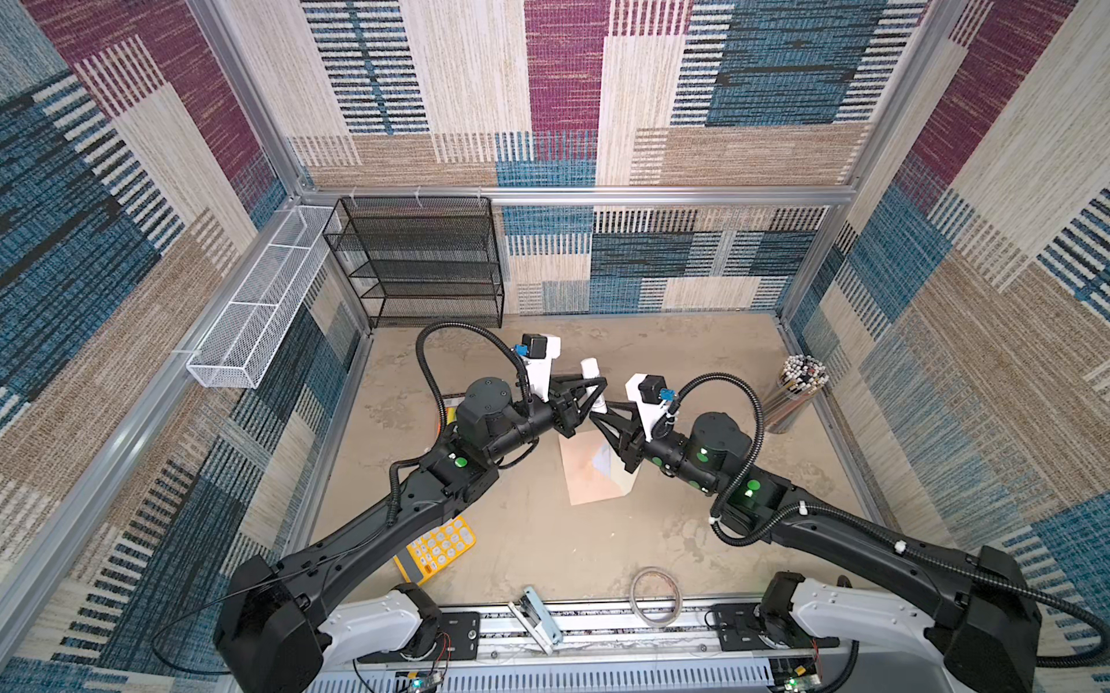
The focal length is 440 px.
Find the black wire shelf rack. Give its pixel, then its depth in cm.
(413, 259), 111.7 cm
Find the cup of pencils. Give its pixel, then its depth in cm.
(802, 377), 86.2 cm
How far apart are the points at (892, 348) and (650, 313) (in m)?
0.577
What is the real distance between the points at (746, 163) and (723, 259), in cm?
26.0
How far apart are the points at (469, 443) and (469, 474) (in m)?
0.042
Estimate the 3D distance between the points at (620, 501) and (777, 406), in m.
0.392
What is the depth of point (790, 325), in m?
1.250
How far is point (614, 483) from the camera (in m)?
0.922
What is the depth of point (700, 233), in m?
1.073
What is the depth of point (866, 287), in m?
0.942
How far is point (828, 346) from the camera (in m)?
1.084
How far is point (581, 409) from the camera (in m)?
0.649
